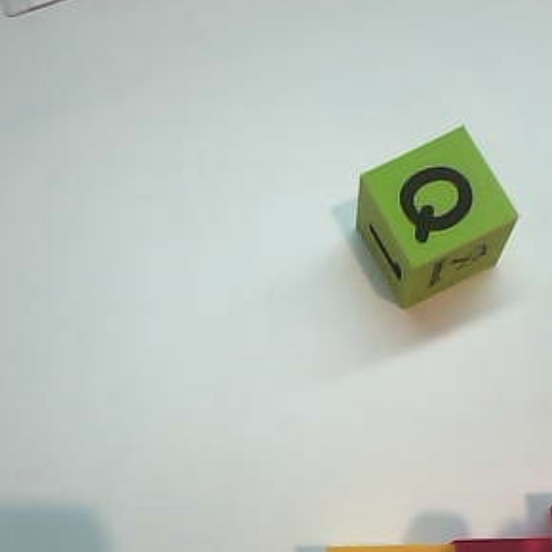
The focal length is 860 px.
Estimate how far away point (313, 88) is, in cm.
44.8
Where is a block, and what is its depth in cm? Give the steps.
Position in the image: (434, 214)
Edges: (369, 248), (499, 185)
Size in the image = √((499 − 369)² + (248 − 185)²) = 144 px
Real size ≈ 6.7 cm
Depth = focal length × real size ÷ size in the image = 860 × 6.7 ÷ 144 = 40.0 cm
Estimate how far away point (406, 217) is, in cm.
37.1
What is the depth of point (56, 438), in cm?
40.2
